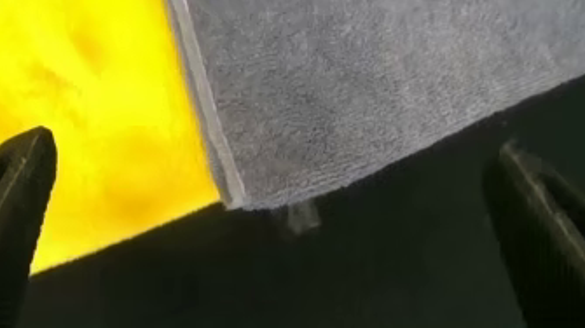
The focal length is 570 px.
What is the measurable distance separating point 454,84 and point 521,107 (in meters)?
0.042

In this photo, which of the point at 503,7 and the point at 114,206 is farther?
the point at 503,7

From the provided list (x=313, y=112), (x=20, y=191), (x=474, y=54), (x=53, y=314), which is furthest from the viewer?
(x=474, y=54)

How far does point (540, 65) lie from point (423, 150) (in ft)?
0.218

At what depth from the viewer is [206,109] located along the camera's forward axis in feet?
0.648

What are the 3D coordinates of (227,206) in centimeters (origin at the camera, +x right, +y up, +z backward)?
(-2.4, -1.6, -20.4)

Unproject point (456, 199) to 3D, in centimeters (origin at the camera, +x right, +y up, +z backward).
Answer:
(7.1, -1.6, -26.1)

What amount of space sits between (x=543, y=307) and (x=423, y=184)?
14.9 centimetres

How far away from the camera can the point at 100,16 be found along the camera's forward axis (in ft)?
0.611

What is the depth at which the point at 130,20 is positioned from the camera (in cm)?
19.1

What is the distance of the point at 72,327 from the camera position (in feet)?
0.633

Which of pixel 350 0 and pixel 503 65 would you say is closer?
pixel 350 0

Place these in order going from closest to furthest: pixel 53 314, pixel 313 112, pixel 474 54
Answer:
1. pixel 53 314
2. pixel 313 112
3. pixel 474 54

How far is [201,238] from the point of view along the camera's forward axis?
21.2cm

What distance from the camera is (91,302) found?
19.5 centimetres

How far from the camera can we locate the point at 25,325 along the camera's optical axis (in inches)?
7.31

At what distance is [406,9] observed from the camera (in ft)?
0.762

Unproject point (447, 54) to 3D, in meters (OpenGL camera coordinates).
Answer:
(0.061, 0.043, -0.243)

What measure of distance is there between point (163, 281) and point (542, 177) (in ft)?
0.456

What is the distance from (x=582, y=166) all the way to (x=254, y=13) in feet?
0.592

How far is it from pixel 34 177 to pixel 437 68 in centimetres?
17.8

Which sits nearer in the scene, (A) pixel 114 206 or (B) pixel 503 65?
(A) pixel 114 206

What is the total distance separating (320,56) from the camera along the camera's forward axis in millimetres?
216
